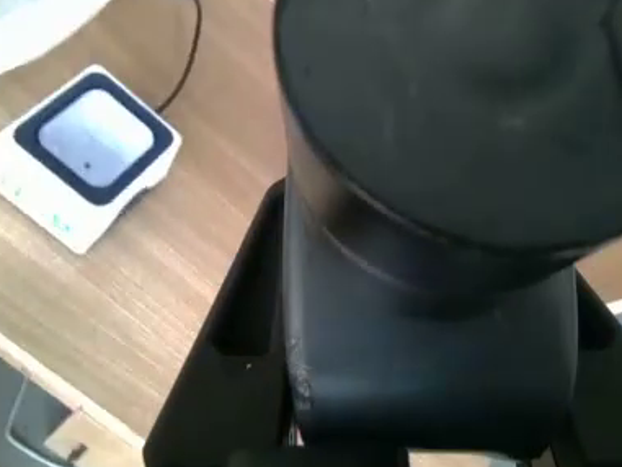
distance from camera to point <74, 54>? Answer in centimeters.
Estimated at 46.5 cm.

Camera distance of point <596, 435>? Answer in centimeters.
I'd estimate 7.2 cm.

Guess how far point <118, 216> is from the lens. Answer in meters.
It's 0.440 m away.

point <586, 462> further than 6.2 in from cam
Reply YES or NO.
NO

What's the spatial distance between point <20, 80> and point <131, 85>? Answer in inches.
About 3.4 in.

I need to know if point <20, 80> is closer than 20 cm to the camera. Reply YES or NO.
NO

